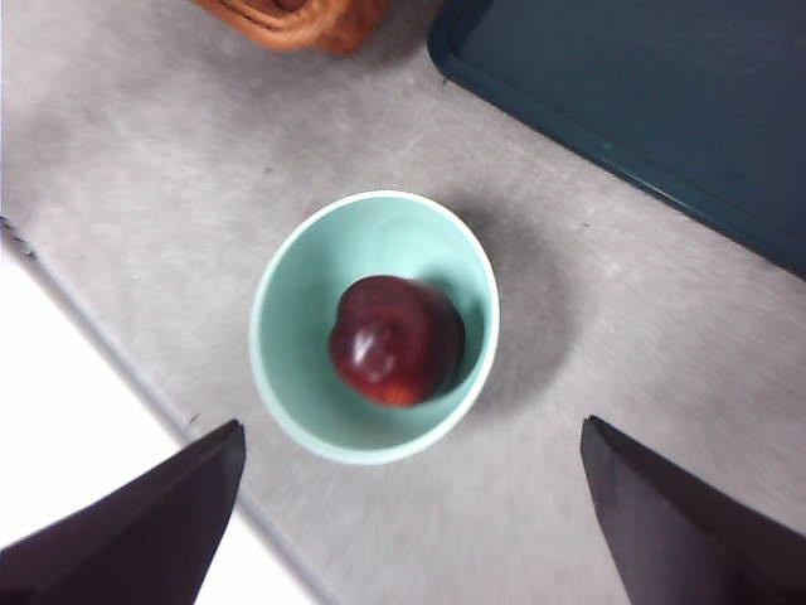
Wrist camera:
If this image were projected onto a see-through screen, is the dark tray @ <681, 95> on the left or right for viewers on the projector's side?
right
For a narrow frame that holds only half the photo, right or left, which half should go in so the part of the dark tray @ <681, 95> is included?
right
